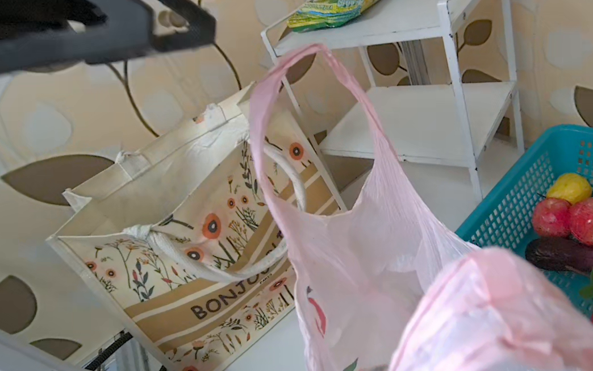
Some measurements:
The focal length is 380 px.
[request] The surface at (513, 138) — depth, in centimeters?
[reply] about 71.2 centimeters
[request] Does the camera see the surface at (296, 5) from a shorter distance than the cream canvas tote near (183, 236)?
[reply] nope
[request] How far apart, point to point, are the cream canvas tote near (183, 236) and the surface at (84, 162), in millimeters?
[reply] about 302 millimeters
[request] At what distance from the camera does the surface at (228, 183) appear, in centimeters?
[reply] about 52.6 centimeters
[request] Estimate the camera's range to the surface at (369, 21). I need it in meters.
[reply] about 0.495 meters
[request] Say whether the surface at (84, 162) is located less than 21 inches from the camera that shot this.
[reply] nope
